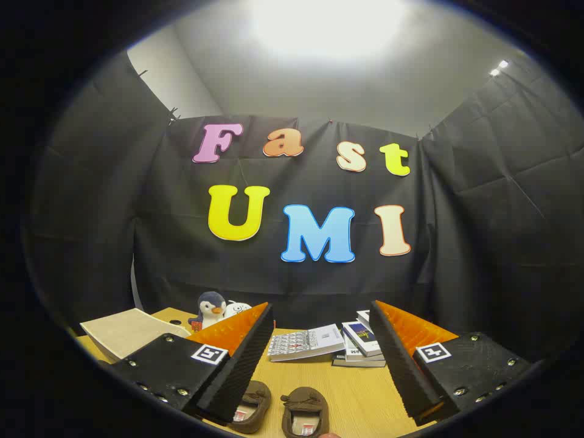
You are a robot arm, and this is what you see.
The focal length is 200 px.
> Is pixel (302, 194) at less than 40 cm from the camera?
Options: Yes | No
No
> Is the small penguin plush at (209, 308) at less than 140 cm from the camera?
Options: No | Yes
Yes
> Is pixel (193, 193) at less than 41 cm from the camera?
Options: No | Yes
No
> Is pixel (430, 295) at less than 180 cm from the camera?
Options: Yes | No
Yes
> Is pixel (196, 104) at less than 400 cm from the camera?
Options: Yes | No
Yes
